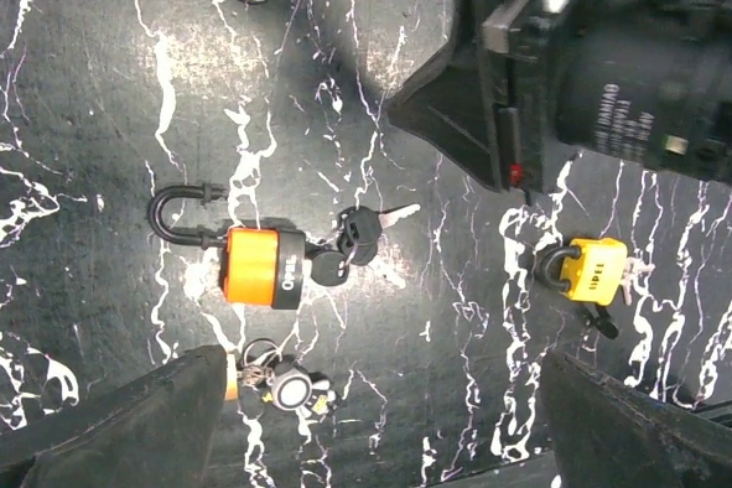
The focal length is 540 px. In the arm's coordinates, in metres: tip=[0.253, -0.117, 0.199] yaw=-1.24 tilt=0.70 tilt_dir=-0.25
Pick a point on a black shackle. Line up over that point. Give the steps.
Black shackle: at (200, 237)
Going straight down, the gripper lands at: (257, 246)
Gap right in the image ≈ -0.028 m
Gap up in the image ≈ 0.004 m
Image right, in the arm's axes = (cos(yaw), sin(yaw)) = (cos(-1.24), sin(-1.24)) = (0.325, -0.946)
Image up, in the arm's axes = (-sin(yaw), cos(yaw)) = (0.946, 0.325)
Move = gap right · image right + gap up · image up = -0.028 · (0.325, -0.946) + 0.004 · (0.946, 0.325) = (-0.005, 0.028) m
Target = tip + move = (0.253, -0.117) + (-0.005, 0.028) = (0.248, -0.089) m
Length of the move = √((-0.005)² + 0.028²) = 0.028 m
Lined up before the move (within 0.02 m)? 0.028 ≥ 0.02, so no
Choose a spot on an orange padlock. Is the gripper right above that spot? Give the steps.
Orange padlock: at (261, 279)
Going straight down, the gripper lands at: (257, 246)
Gap right in the image ≈ 0.001 m
Gap up in the image ≈ -0.018 m
Image right, in the arm's axes = (cos(yaw), sin(yaw)) = (cos(-1.24), sin(-1.24)) = (0.325, -0.946)
Image up, in the arm's axes = (-sin(yaw), cos(yaw)) = (0.946, 0.325)
Move = gap right · image right + gap up · image up = 0.001 · (0.325, -0.946) + (-0.018) · (0.946, 0.325) = (-0.017, -0.007) m
Target = tip + move = (0.253, -0.117) + (-0.017, -0.007) = (0.236, -0.124) m
Length of the move = √((-0.017)² + (-0.007)²) = 0.018 m
Lined up (within 0.02 m)? 0.018 < 0.02, so yes
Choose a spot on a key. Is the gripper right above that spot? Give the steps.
Key: at (331, 270)
Going straight down, the gripper lands at: (257, 246)
Gap right in the image ≈ 0.044 m
Gap up in the image ≈ -0.019 m
Image right, in the arm's axes = (cos(yaw), sin(yaw)) = (cos(-1.24), sin(-1.24)) = (0.325, -0.946)
Image up, in the arm's axes = (-sin(yaw), cos(yaw)) = (0.946, 0.325)
Move = gap right · image right + gap up · image up = 0.044 · (0.325, -0.946) + (-0.019) · (0.946, 0.325) = (-0.004, -0.048) m
Target = tip + move = (0.253, -0.117) + (-0.004, -0.048) = (0.249, -0.165) m
Length of the move = √((-0.004)² + (-0.048)²) = 0.048 m
Lined up (within 0.02 m)? 0.048 ≥ 0.02, so no
